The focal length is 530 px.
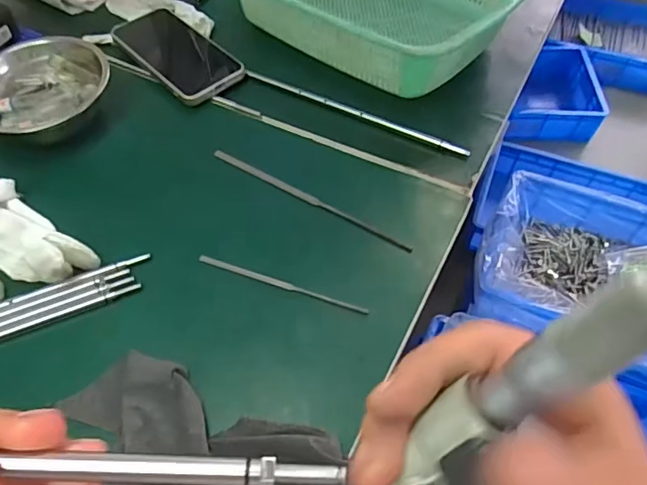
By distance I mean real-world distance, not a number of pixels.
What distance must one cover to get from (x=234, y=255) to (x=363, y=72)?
0.217 meters

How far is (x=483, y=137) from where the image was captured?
1.614 feet

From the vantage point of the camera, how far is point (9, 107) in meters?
0.476

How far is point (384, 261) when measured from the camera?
16.21 inches

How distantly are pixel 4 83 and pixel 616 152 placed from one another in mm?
1493

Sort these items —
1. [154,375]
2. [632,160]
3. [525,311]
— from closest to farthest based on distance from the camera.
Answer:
1. [154,375]
2. [525,311]
3. [632,160]

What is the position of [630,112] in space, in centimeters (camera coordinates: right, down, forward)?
(82.7, -35.3, 147.2)

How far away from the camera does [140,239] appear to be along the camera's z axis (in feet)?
1.387

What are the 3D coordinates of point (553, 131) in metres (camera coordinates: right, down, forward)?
(0.587, -0.285, 1.385)

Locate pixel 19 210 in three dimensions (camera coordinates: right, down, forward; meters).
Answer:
(-0.254, -0.027, 0.427)

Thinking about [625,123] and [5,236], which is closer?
[5,236]

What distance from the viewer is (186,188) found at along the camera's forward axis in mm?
457

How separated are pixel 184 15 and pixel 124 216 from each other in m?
0.265

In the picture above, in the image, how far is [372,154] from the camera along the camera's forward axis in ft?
1.583

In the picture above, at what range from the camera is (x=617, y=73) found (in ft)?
4.783

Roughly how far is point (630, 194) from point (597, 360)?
1.257 metres

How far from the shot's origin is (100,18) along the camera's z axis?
0.596m

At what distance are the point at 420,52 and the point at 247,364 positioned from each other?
0.925ft

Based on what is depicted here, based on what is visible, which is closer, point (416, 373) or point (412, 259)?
point (416, 373)

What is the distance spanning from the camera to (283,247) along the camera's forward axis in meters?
0.417

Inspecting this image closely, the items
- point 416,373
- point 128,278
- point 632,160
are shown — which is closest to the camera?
point 416,373

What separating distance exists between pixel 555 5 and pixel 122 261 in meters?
0.539

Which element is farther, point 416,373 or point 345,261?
point 345,261
